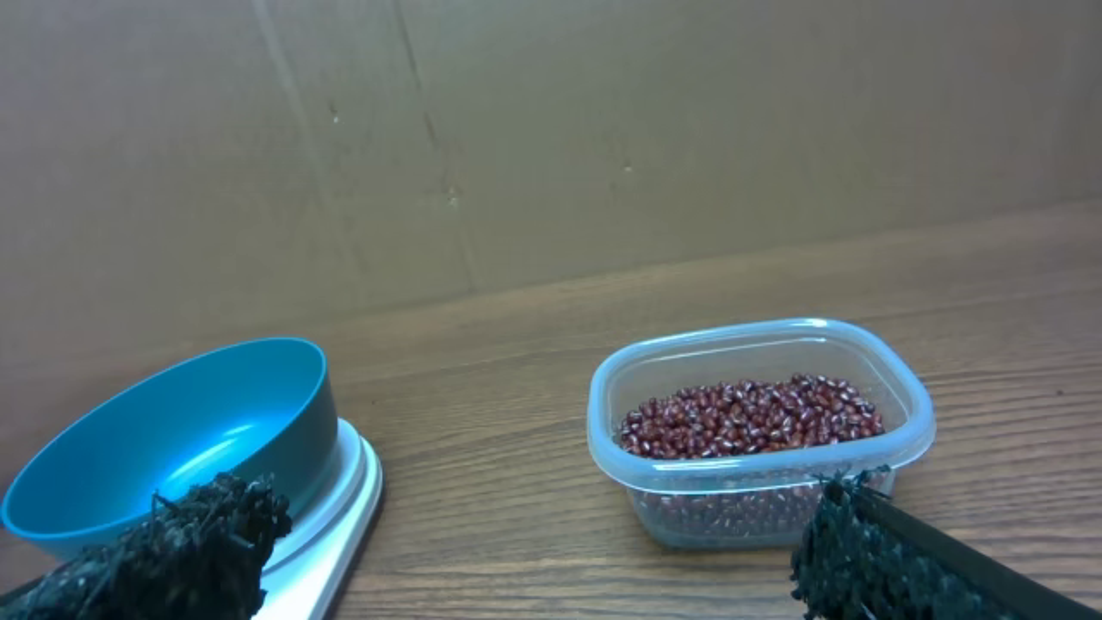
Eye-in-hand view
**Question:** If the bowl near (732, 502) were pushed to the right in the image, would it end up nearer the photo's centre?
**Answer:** No.

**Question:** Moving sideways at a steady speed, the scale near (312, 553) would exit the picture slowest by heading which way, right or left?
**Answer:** Right.

